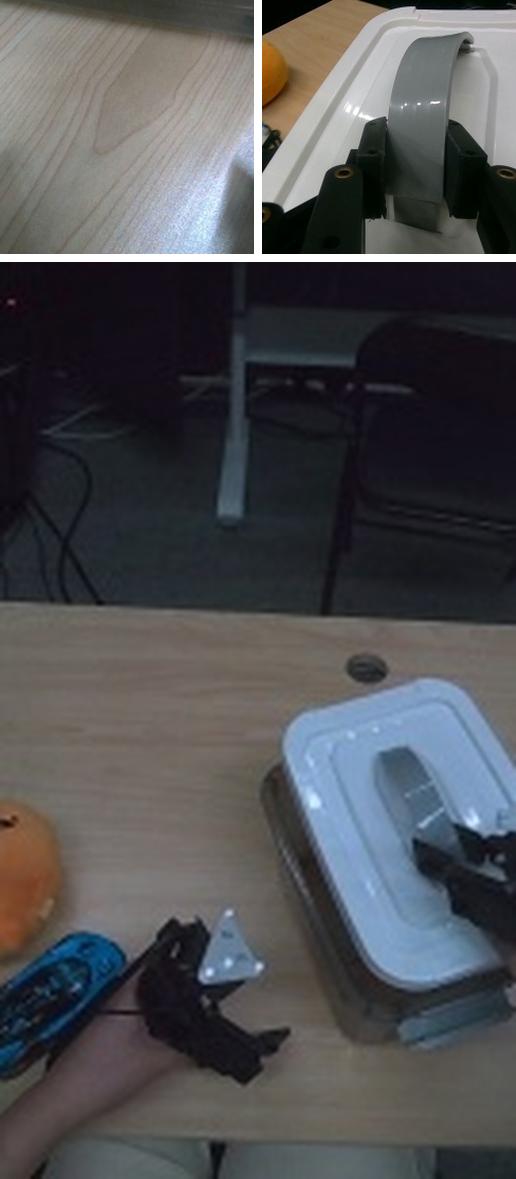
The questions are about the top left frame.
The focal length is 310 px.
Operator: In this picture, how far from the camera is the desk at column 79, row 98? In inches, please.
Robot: 4.3 inches, roughly.
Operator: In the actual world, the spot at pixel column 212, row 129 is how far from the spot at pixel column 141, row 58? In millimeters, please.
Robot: Around 39 millimeters, point to point.
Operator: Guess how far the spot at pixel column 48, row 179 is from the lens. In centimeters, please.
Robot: Around 9.7 centimeters.
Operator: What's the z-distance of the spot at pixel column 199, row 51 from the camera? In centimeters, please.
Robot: Its depth is about 12.6 centimeters.
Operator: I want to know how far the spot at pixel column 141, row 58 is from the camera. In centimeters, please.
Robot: Roughly 12.2 centimeters from the viewpoint.
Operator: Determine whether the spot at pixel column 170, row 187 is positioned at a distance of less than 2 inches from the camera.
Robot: No.
